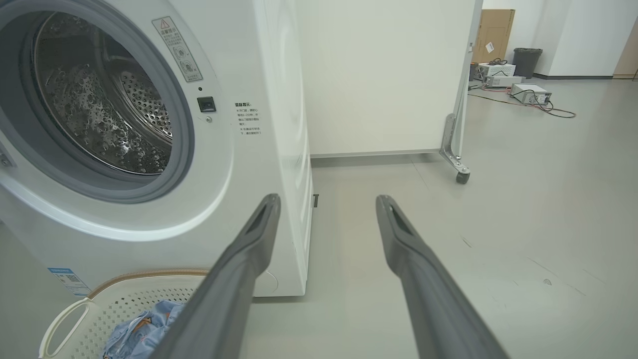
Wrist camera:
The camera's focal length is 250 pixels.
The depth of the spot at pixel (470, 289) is 559 millimeters.
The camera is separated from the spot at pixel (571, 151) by 1100 millimeters.
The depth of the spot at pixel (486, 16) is 2294 millimeters.
